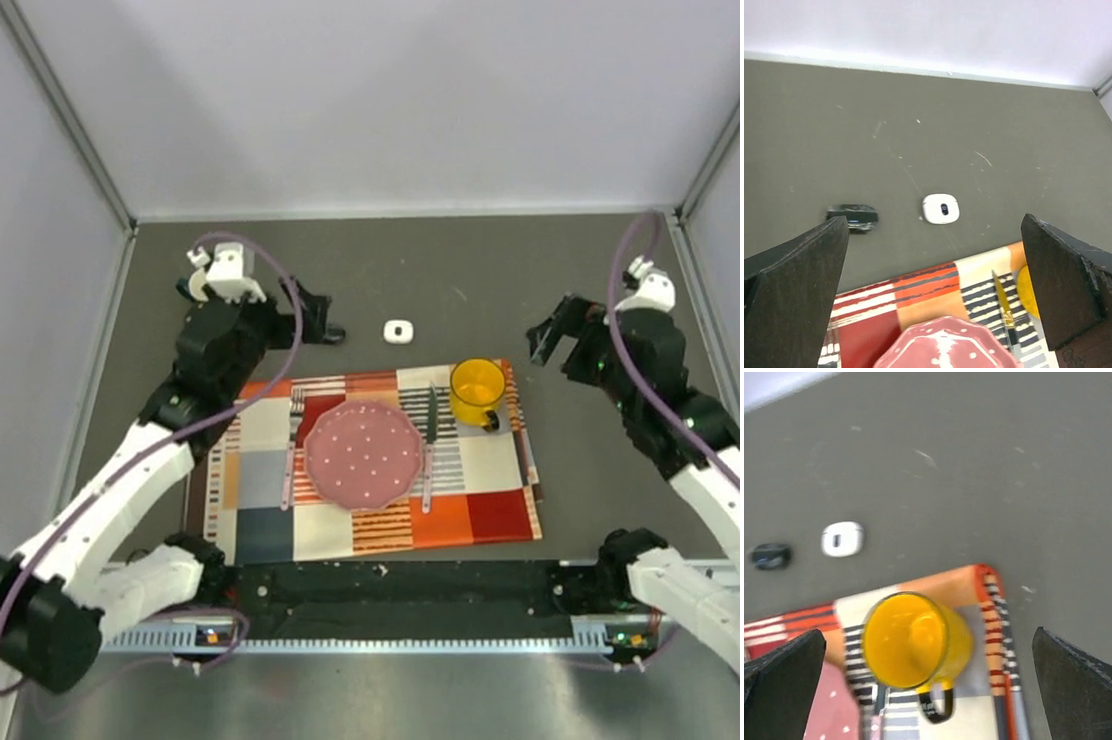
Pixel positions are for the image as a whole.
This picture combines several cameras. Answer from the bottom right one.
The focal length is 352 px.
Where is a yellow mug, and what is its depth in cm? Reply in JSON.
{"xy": [915, 640], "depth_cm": 39.1}
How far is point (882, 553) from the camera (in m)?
0.45
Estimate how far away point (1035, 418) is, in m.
0.40
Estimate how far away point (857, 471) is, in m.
0.49
